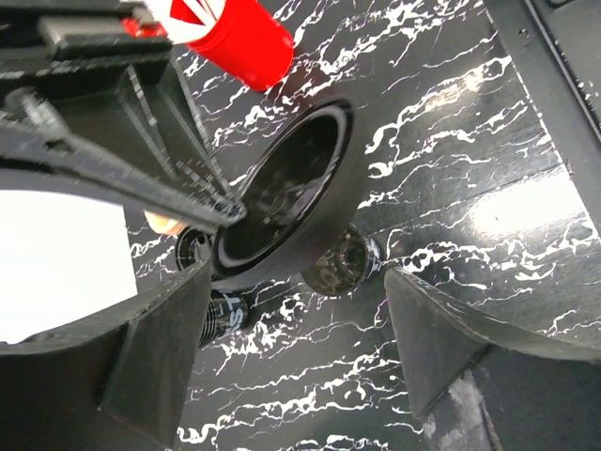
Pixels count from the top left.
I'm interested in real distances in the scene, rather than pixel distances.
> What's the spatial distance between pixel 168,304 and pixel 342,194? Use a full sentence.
In the real scene, pixel 168,304 and pixel 342,194 are separated by 6.4 centimeters, point to point.
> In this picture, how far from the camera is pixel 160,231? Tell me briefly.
Pixel 160,231 has a depth from the camera of 59.3 centimeters.
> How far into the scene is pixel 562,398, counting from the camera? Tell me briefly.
The distance between the lens and pixel 562,398 is 5.4 centimeters.
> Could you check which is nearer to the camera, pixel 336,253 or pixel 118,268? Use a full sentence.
Of the two, pixel 336,253 and pixel 118,268, the one nearest the camera is pixel 336,253.
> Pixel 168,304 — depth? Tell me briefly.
The z-distance from the camera to pixel 168,304 is 10.4 centimeters.
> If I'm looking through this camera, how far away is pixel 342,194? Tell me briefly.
Pixel 342,194 lies at roughly 12.3 centimeters from the camera.
